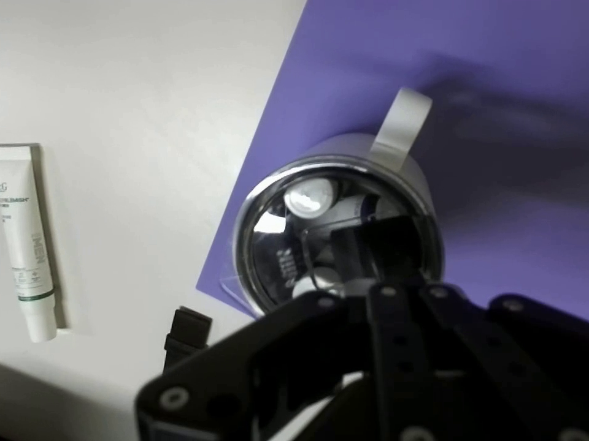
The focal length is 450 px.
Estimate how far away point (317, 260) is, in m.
0.192
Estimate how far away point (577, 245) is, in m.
0.255
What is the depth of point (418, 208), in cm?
16.9
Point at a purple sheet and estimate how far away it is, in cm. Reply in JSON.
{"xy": [554, 152], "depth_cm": 24.3}
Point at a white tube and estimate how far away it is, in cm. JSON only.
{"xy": [9, 158], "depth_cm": 30.7}
